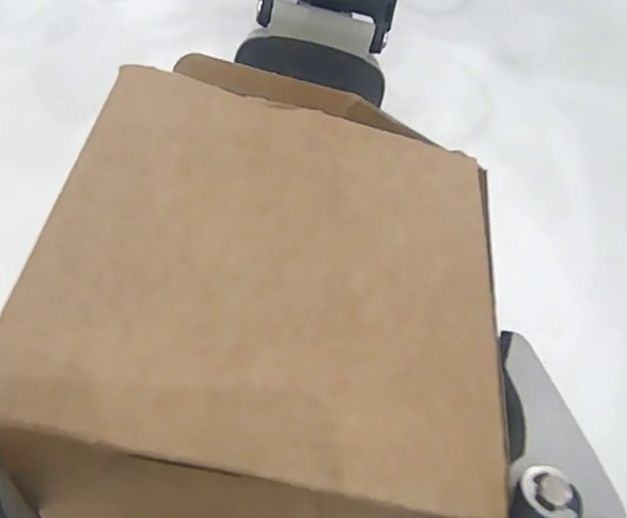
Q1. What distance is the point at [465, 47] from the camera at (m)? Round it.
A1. 0.29m

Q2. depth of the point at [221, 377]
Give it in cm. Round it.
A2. 7cm

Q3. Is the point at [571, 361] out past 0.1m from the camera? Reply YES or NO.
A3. YES

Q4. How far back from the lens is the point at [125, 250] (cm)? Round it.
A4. 8cm

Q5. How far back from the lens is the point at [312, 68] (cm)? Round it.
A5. 20cm

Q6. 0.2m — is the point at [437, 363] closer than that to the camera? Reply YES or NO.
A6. YES

